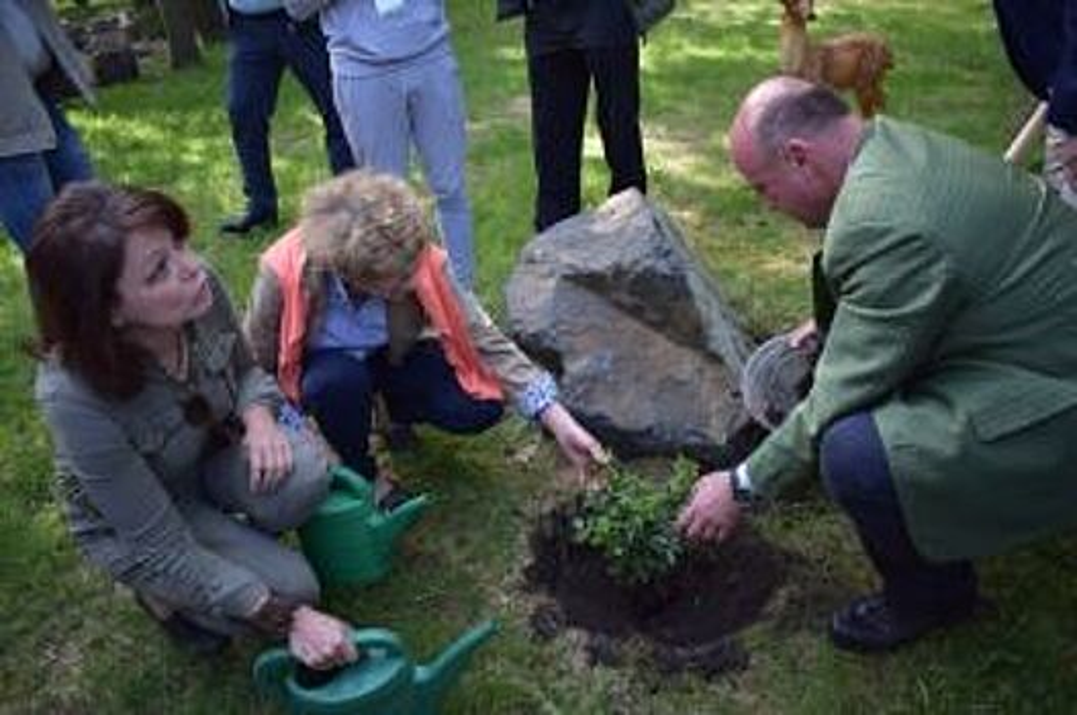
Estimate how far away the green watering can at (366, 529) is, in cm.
339.8
